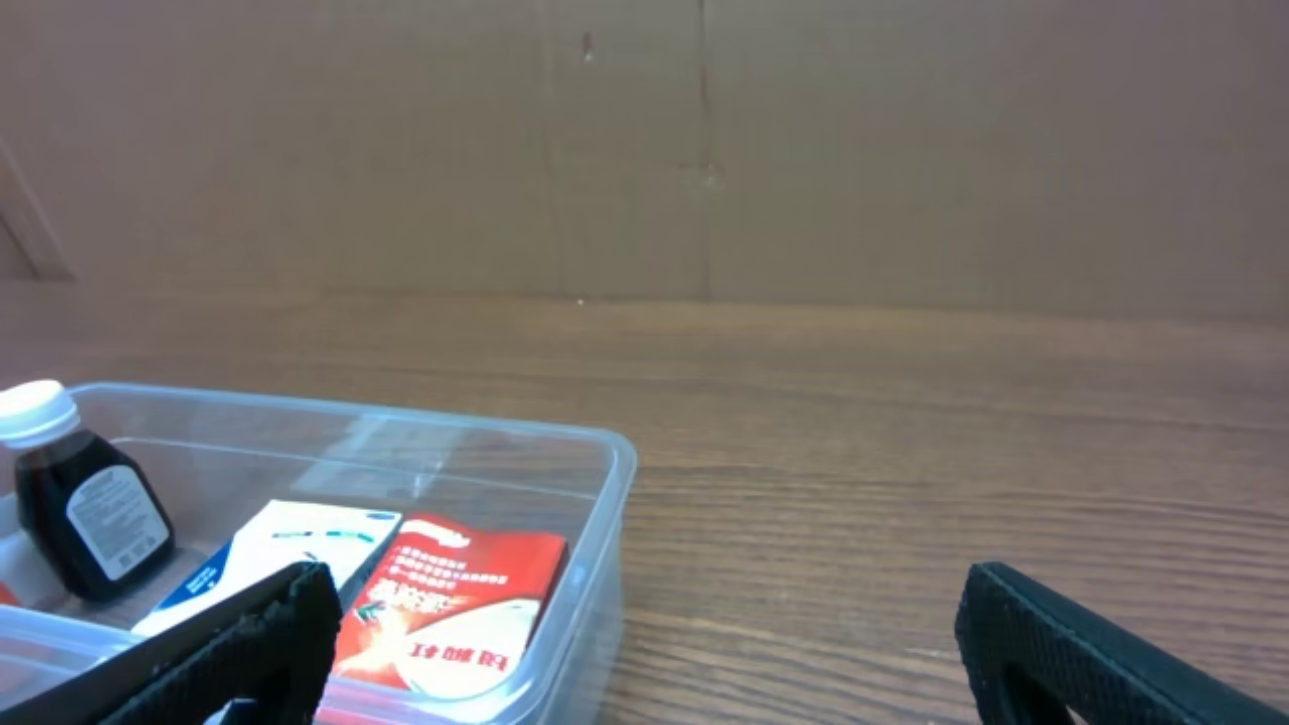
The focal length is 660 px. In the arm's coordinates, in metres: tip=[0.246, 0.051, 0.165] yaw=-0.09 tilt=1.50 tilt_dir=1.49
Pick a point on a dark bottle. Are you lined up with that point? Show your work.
Dark bottle: pixel (91, 514)
Where the gripper would land, going straight down: below the picture
Gap right in the picture ≈ -0.283 m
Gap up in the picture ≈ 0.176 m
Picture right, in the arm's axes = (cos(yaw), sin(yaw)) = (cos(-0.09), sin(-0.09)) = (0.996, -0.090)
Picture up, in the arm's axes = (-sin(yaw), cos(yaw)) = (0.090, 0.996)
Move = gap right × picture right + gap up × picture up = -0.283 × (0.996, -0.090) + 0.176 × (0.090, 0.996) = (-0.266, 0.201) m
Goal = tip + move = (0.246, 0.051) + (-0.266, 0.201) = (-0.020, 0.252) m
Distance to move = √((-0.266)² + 0.201²) = 0.333 m
Lined up (within 0.02 m)? 0.333 ≥ 0.02, so no
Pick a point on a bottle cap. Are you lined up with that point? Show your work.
Bottle cap: pixel (37, 405)
Where the gripper would land, going straight down: below the picture
Gap right in the picture ≈ -0.289 m
Gap up in the picture ≈ 0.187 m
Picture right, in the arm's axes = (cos(yaw), sin(yaw)) = (cos(-0.09), sin(-0.09)) = (0.996, -0.090)
Picture up, in the arm's axes = (-sin(yaw), cos(yaw)) = (0.090, 0.996)
Move = gap right × picture right + gap up × picture up = -0.289 × (0.996, -0.090) + 0.187 × (0.090, 0.996) = (-0.271, 0.212) m
Goal = tip + move = (0.246, 0.051) + (-0.271, 0.212) = (-0.025, 0.263) m
Distance to move = √((-0.271)² + 0.212²) = 0.344 m
Lined up (within 0.02 m)? 0.344 ≥ 0.02, so no
